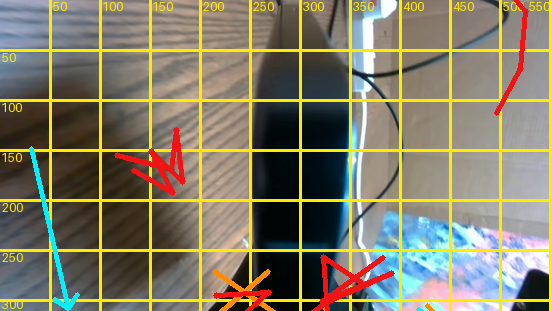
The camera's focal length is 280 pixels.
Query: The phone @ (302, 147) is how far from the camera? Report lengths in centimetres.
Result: 4.1 cm.
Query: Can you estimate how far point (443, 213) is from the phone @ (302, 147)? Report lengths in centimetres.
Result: 97.6 cm.
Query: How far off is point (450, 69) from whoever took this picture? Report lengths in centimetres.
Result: 72.2 cm.
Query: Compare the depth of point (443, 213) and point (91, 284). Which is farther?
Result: Point (443, 213).
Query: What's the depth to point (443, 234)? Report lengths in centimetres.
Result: 87.8 cm.
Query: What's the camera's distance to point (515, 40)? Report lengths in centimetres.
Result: 64.3 cm.
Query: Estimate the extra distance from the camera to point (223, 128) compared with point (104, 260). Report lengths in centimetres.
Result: 6.2 cm.
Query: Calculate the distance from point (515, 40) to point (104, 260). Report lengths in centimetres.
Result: 87.4 cm.
